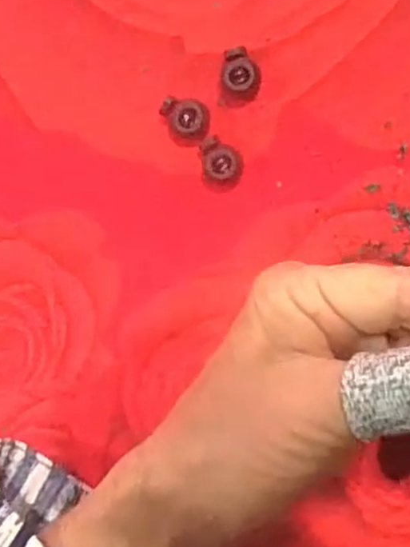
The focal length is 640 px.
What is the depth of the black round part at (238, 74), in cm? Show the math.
Opposite edges: (240, 47), (240, 101)
Real span ≈ 2.1 cm
Apparent span = 101 - 47 = 54 px
Depth = focal length * real span / apparent span = 640 * 2.1 / 54 = 24.9 cm
